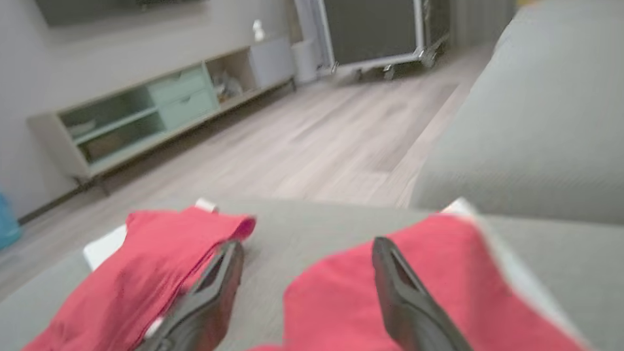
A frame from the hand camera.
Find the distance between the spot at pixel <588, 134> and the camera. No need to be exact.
It's roughly 44 cm from the lens.
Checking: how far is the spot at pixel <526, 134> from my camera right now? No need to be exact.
I'd estimate 48 cm.
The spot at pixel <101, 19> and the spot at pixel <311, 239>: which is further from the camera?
The farther one is the spot at pixel <101, 19>.
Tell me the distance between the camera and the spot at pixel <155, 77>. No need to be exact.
195 cm from the camera.
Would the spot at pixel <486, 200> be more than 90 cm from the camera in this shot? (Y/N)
N
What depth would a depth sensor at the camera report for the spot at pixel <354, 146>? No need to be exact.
156 cm.
